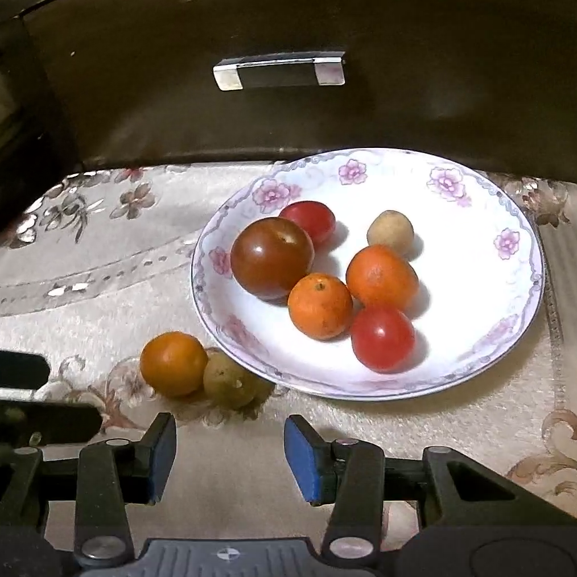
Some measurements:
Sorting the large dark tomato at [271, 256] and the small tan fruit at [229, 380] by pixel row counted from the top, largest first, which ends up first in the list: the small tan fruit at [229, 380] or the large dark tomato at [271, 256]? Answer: the small tan fruit
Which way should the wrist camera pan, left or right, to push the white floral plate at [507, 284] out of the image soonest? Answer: left
